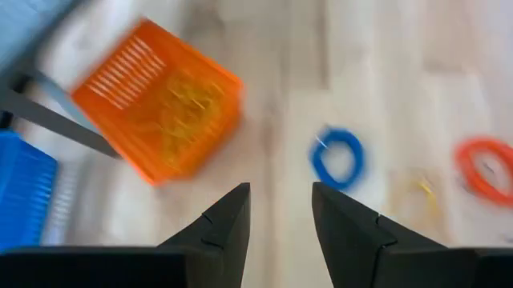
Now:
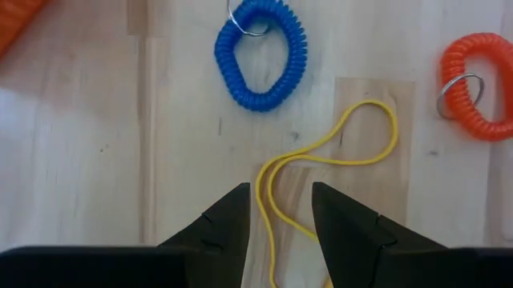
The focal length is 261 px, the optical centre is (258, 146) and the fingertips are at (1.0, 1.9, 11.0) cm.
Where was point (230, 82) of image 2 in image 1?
[321, 175]
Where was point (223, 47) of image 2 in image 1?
[314, 156]
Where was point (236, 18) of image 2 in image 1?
[321, 139]
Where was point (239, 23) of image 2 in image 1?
[323, 143]
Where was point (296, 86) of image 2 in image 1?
[362, 178]
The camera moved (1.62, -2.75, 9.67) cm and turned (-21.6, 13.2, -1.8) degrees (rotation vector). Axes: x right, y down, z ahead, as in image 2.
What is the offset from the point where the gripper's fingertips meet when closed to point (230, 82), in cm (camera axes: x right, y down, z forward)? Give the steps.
Same point in image 1: (321, 175)
Lens distortion: small
Without the rotation = (321, 175) rotated by (21.6, -13.2, 1.8) degrees = (261, 76)
Disparity in x = 261 − 230 = 31 px
Pixels from centre = 261 − 258 = 3 px
Depth = (focal length × move right − pixels from centre × move ahead) ÷ disparity = (261 × 1.62 − 3 × 9.67) ÷ 31 = (422.82 − 29.01) ÷ 31 = 393.81 ÷ 31 = 12.7 cm
Right of the camera = (x − centre x) × depth ÷ focal length = (230 − 258) × 12.7 ÷ 261 = -1.4 cm
Down from the camera = (y − centre y) × depth ÷ focal length = (82 − 146) × 12.7 ÷ 261 = -3.1 cm
Offset = (right, down, depth) − fingertips = (-1.4, -3.1, 12.7) − (1.0, 1.9, 11.0) = (-2.4, -5.0, 1.7) cm
Between the fingers? no
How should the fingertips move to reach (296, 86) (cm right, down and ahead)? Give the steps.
Same point in image 1: (362, 178)
Lens distortion: small
Without the rotation = (362, 178) rotated by (21.6, -13.2, 1.8) degrees = (299, 81)
Disparity in y = 81 − 86 = -5 px, too small to triangulate
Depth by eye ≈ 13.1 cm
Right of the camera = (x − centre x) × depth ÷ focal length = (296 − 258) × 13.1 ÷ 261 = 1.9 cm
Down from the camera = (y − centre y) × depth ÷ focal length = (86 − 146) × 13.1 ÷ 261 = -3.0 cm
Offset = (right, down, depth) − fingertips = (1.9, -3.0, 13.1) − (1.0, 1.9, 11.0) = (0.9, -4.9, 2.1) cm
Between the fingers? no
